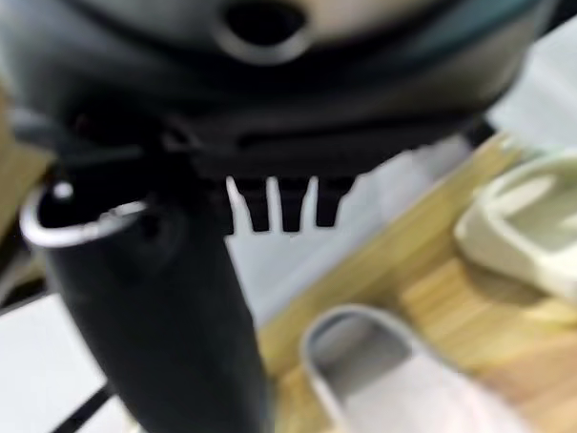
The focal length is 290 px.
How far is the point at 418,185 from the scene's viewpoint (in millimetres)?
331

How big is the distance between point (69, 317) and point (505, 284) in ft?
0.868

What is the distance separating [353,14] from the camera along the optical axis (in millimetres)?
41

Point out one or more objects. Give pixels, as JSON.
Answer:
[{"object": "grey slipper", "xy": [403, 393]}]

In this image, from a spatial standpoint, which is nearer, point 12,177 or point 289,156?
point 289,156

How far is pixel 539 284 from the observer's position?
17.6 centimetres

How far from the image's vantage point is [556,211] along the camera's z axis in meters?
0.182

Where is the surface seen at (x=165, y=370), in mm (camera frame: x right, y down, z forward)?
(-29, 37, 67)

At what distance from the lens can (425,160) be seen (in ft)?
1.073

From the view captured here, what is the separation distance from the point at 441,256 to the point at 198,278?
293mm

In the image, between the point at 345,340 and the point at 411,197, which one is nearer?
the point at 345,340

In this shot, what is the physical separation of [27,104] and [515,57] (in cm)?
8.5

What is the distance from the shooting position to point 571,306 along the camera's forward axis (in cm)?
15.7

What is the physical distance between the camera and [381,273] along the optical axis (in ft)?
1.033

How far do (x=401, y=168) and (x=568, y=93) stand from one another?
169 millimetres

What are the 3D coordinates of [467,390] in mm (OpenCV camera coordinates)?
(102, 99, 159)

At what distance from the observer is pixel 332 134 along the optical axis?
0.057 m

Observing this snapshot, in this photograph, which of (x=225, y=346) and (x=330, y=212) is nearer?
(x=225, y=346)
